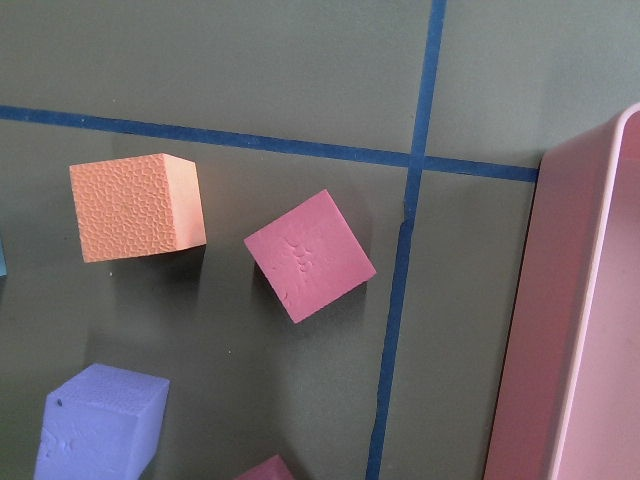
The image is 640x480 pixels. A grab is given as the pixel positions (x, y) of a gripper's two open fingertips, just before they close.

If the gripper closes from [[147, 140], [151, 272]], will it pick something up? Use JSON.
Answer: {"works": true}

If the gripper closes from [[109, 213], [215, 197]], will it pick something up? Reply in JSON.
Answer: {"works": false, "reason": "finger_hits_object"}

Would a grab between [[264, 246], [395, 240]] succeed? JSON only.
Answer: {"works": false, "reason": "finger_hits_object"}

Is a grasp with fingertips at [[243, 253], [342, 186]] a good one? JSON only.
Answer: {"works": true}

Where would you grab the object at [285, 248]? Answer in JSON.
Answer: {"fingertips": [[261, 283], [364, 220]]}

